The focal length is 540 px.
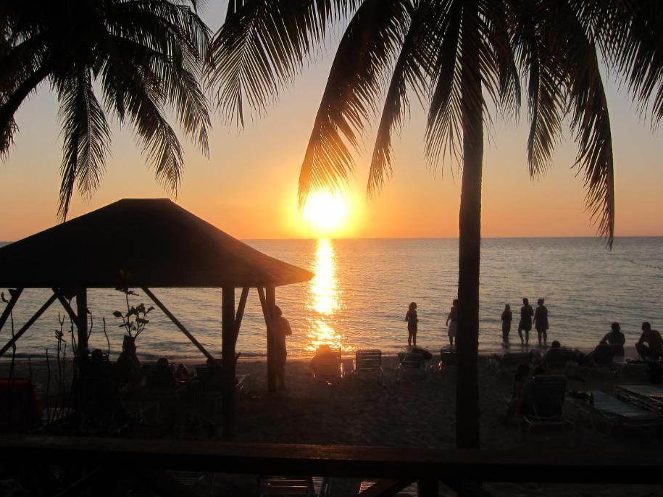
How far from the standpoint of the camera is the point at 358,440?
887cm

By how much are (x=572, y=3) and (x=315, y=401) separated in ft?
28.0

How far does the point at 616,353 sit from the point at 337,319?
2353 centimetres

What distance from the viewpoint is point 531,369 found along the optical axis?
44.6ft

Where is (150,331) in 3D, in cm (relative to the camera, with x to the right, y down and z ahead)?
(-1004, 460, 2999)

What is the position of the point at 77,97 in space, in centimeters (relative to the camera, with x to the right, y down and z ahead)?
(-571, -341, 1224)

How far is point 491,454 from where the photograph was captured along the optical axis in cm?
169

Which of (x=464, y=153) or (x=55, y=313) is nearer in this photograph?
(x=464, y=153)

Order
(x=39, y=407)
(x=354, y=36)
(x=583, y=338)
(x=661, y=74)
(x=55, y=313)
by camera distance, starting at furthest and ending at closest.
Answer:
1. (x=55, y=313)
2. (x=583, y=338)
3. (x=39, y=407)
4. (x=354, y=36)
5. (x=661, y=74)

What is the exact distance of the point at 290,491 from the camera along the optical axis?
6.01 m

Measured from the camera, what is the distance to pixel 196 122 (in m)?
12.2

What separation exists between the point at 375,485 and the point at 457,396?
4.98 metres

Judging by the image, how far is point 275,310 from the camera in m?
12.0

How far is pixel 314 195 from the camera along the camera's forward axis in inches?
245

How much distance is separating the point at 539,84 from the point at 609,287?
176 ft

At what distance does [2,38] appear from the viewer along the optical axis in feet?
33.4

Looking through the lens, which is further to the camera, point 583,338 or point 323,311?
point 323,311

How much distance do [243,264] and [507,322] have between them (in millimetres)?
14949

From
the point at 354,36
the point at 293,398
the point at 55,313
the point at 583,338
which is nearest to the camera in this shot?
the point at 354,36

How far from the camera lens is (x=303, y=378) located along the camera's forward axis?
1347 centimetres

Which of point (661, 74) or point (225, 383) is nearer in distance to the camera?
point (661, 74)

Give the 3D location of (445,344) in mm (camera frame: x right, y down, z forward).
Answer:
(5484, 4597, 25580)

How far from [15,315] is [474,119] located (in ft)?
138
